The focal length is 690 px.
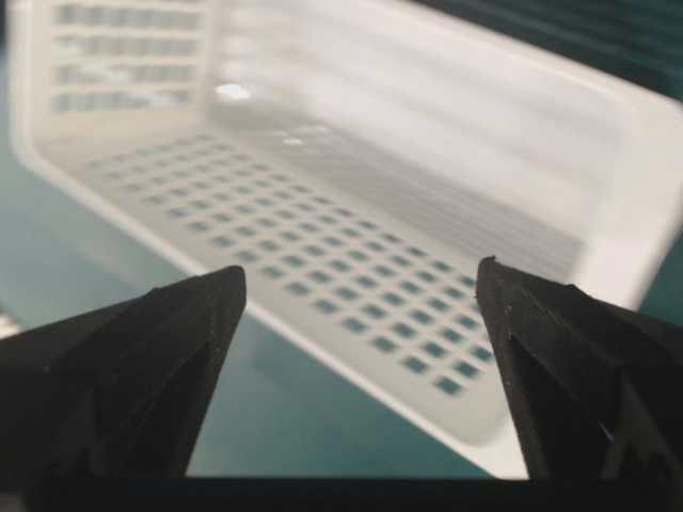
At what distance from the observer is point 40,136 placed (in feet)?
1.211

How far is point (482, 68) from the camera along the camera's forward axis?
1.086 feet

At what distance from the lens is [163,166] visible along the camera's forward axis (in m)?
0.388

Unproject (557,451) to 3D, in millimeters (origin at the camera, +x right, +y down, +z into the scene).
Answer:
(39, 33, 123)

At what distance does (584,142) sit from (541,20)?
0.058 m

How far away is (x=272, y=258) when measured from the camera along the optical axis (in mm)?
328

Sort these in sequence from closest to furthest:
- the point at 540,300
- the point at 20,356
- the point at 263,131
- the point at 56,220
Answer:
the point at 20,356 → the point at 540,300 → the point at 263,131 → the point at 56,220

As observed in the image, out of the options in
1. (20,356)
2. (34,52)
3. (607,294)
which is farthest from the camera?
(34,52)

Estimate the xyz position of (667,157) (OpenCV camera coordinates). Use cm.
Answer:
(8.9, -2.9, 18.6)

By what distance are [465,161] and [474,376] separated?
122 mm

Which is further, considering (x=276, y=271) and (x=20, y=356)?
(x=276, y=271)

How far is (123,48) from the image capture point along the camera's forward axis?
15.33 inches

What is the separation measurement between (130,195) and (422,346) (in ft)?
0.555

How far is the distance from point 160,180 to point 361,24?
135 millimetres

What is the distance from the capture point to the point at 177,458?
12.9 cm

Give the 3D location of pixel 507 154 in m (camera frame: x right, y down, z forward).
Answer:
(0.082, -0.054, 0.336)

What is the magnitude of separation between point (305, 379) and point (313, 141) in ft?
0.518

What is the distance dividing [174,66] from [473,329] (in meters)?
0.248

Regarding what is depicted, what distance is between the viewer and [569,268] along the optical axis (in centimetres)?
33.4

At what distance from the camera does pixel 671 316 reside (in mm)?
314

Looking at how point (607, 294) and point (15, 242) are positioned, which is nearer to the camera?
point (607, 294)

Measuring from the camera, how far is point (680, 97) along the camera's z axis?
288 mm

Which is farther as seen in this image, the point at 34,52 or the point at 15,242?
the point at 15,242
